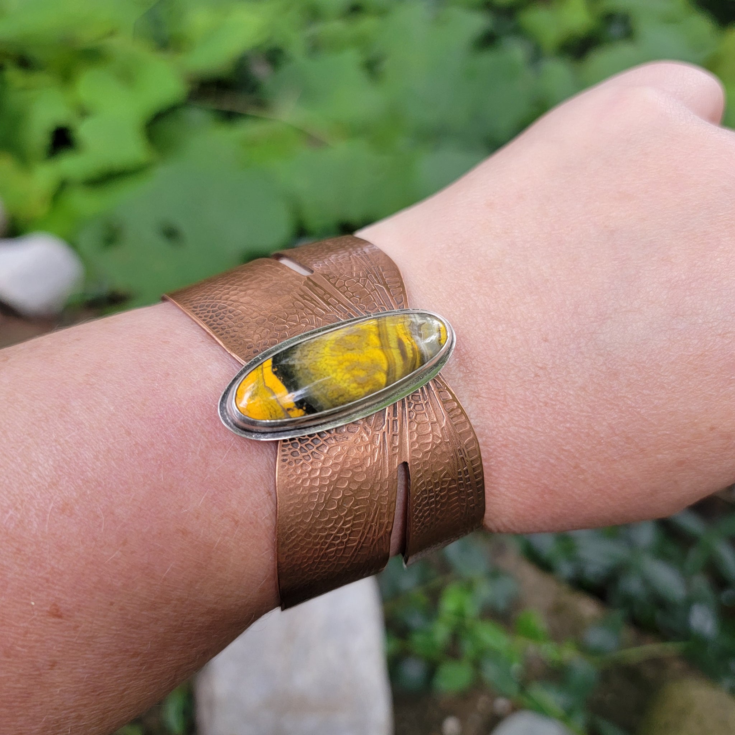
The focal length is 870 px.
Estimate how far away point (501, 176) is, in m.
0.198
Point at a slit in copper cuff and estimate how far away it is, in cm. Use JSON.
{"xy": [403, 504], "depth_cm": 16.9}
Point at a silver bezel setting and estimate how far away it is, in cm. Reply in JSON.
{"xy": [338, 412], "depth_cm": 16.1}
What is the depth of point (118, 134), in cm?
24.4
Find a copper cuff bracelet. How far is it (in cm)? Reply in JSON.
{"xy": [342, 409], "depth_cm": 16.1}
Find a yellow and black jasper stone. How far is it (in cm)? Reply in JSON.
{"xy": [340, 366], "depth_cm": 16.1}
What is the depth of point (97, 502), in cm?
15.2
